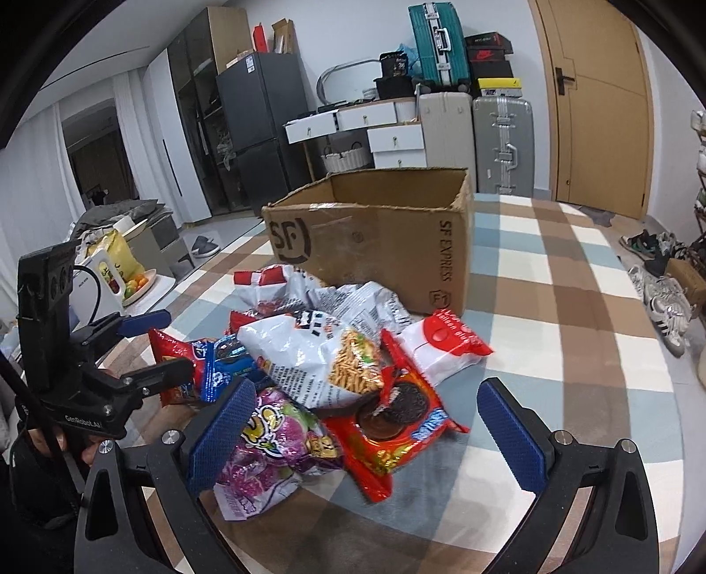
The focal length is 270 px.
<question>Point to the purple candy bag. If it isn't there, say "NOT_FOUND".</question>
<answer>x=274, y=446</answer>
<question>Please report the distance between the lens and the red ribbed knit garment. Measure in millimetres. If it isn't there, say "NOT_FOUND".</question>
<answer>NOT_FOUND</answer>
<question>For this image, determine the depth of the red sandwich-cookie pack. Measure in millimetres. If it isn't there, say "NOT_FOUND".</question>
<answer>Approximately 172 mm.</answer>
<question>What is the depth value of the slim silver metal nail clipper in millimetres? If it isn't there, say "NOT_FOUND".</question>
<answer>NOT_FOUND</answer>
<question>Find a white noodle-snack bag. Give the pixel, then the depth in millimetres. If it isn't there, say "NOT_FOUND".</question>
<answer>x=318, y=358, 171 mm</answer>
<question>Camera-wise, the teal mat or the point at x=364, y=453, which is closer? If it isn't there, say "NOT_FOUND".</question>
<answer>NOT_FOUND</answer>
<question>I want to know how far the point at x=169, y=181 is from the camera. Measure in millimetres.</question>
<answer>Approximately 3079 mm.</answer>
